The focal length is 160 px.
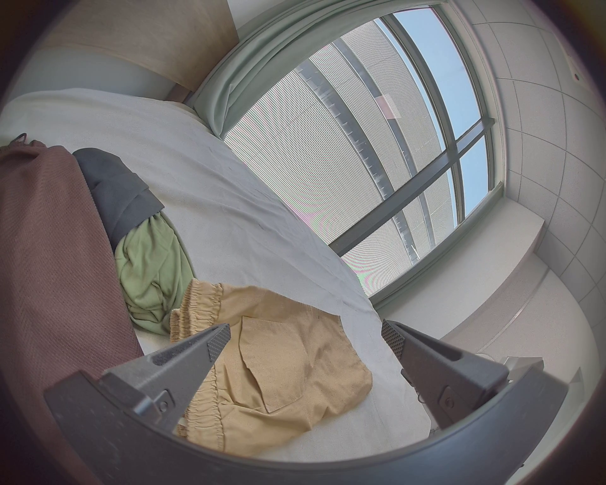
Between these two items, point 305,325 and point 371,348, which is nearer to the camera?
point 305,325

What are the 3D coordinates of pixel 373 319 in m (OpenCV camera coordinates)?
(0.463, 0.504, 0.962)

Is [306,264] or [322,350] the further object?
[306,264]

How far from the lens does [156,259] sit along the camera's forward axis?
0.455 feet

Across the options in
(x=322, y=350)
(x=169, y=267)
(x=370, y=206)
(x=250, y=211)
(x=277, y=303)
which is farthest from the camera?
(x=370, y=206)

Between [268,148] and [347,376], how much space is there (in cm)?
118.3

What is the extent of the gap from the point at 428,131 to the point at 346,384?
74.13 inches

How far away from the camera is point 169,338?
12.6 centimetres

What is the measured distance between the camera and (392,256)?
5.588 ft

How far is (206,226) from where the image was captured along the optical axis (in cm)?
28.8

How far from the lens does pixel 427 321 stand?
4.912 feet

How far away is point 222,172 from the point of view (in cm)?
50.4

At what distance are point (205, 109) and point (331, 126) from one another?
2.587 ft

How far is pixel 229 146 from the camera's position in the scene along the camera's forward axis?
89.1 cm

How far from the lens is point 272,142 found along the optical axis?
37.31 inches

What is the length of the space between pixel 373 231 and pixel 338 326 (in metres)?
1.161

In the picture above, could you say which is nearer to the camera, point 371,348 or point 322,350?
point 322,350

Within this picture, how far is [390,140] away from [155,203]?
4.961ft

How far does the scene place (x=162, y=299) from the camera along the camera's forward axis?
130mm

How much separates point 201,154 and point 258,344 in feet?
1.853

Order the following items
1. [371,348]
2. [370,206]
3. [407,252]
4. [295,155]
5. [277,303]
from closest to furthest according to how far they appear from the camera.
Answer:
[277,303] < [371,348] < [295,155] < [370,206] < [407,252]

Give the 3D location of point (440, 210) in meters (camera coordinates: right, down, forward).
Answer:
(1.601, -0.378, 1.524)

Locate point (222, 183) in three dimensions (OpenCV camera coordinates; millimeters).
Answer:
(-242, -180, 451)
